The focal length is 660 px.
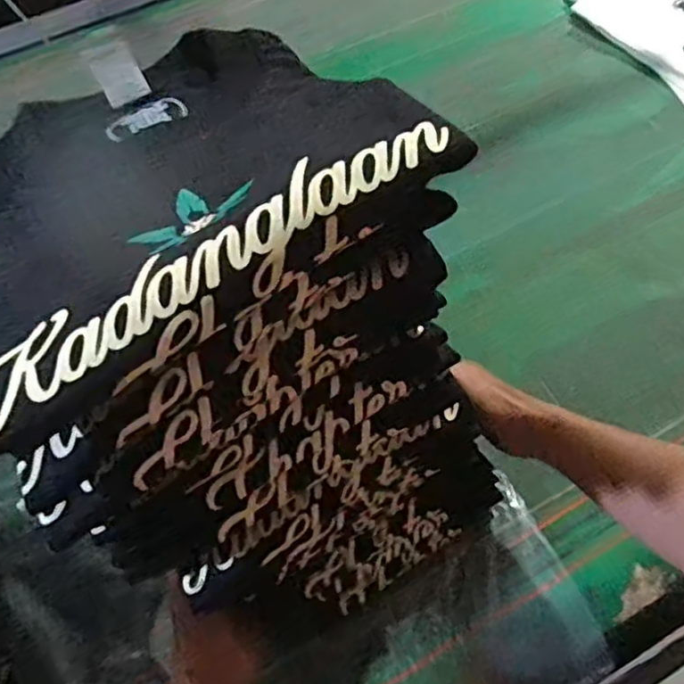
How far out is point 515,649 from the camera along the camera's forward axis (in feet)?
1.91

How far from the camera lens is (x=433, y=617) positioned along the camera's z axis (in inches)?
23.61

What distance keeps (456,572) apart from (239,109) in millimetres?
440

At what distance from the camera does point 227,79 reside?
42.4cm

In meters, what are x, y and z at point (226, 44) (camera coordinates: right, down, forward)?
(-0.076, -0.204, 0.453)

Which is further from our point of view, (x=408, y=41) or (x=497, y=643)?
(x=408, y=41)

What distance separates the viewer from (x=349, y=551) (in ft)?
1.79

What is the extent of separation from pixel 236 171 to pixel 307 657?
452 millimetres

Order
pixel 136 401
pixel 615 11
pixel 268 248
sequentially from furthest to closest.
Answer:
pixel 615 11, pixel 136 401, pixel 268 248

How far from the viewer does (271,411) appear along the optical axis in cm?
36.3

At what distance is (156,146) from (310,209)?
0.16 meters

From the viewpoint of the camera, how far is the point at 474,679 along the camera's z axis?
1.899 feet

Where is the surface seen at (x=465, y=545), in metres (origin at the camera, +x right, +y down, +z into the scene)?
(0.116, 0.185, 0.612)

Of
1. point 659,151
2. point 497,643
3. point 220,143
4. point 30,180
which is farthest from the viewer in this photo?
point 659,151

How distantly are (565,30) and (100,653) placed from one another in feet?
3.32

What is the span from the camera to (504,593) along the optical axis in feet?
1.97

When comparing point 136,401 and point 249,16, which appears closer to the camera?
point 136,401

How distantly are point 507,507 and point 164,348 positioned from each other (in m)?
0.47

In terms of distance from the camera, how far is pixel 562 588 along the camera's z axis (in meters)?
0.60

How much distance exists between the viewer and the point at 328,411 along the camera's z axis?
38.2 cm

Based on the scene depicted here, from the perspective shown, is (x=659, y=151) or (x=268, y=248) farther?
(x=659, y=151)

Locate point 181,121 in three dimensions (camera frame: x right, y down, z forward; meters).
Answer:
(-0.090, -0.128, 0.389)

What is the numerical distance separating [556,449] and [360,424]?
193 mm
